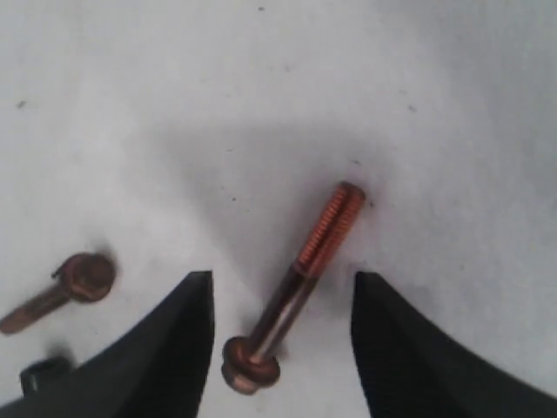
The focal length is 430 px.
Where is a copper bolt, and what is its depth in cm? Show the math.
Pixel: (250, 367)
Endpoints: (237, 390), (336, 186)
Apparent span = √((336 - 237)² + (390 - 186)²) = 227 px
Actual span ≈ 6.6 cm
Distance = focal length × actual span / apparent span = 430 × 6.6 / 227 = 12.5 cm
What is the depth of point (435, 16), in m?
0.102
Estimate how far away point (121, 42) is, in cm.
13.9
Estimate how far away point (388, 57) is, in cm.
10.8
